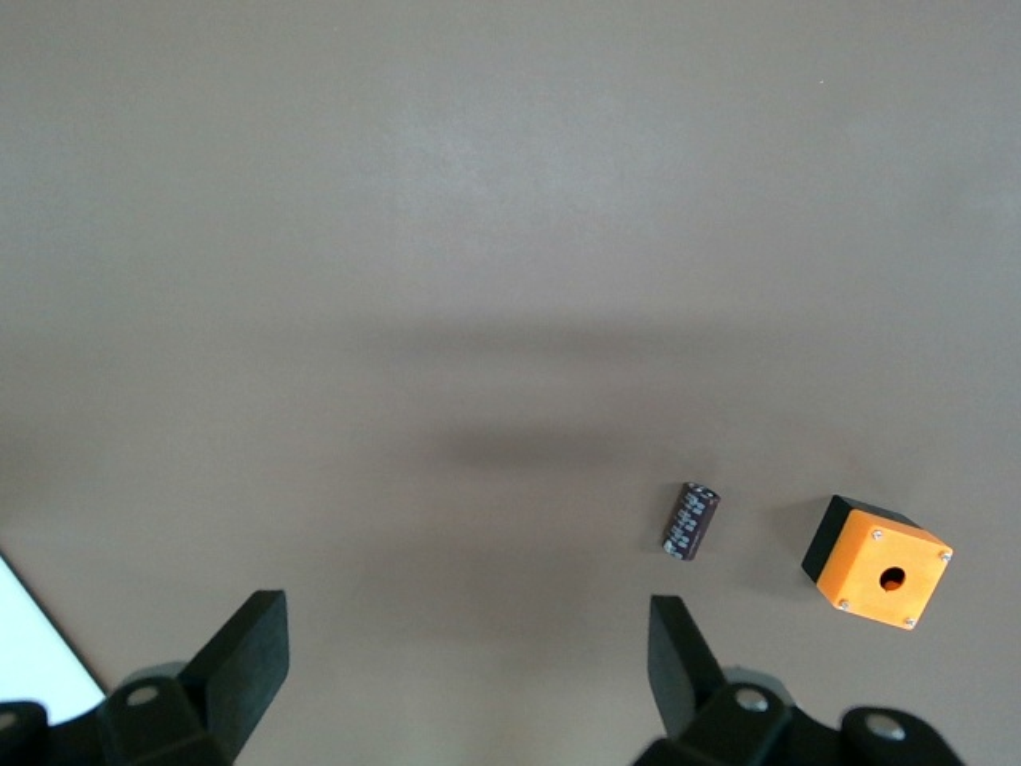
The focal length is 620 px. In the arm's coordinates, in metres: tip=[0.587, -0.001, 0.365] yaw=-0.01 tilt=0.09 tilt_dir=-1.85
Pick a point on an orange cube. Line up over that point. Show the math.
Orange cube: pixel (876, 562)
Where the gripper would land: (507, 371)
Error right in the picture ≈ 0.294 m
Error up in the picture ≈ -0.147 m
Picture right, in the arm's axes = (cos(yaw), sin(yaw)) = (cos(-0.01), sin(-0.01)) = (1.000, -0.010)
Picture up, in the arm's axes = (-sin(yaw), cos(yaw)) = (0.010, 1.000)
Move = error right × picture right + error up × picture up = 0.294 × (1.000, -0.010) + (-0.147) × (0.010, 1.000) = (0.293, -0.150) m
New position = tip + move = (0.587, -0.001) + (0.293, -0.150) = (0.880, -0.151) m
Length of the move = √(0.293² + (-0.150)²) = 0.329 m
Lined up to begin with (within 0.02 m)? 0.329 ≥ 0.02, so no
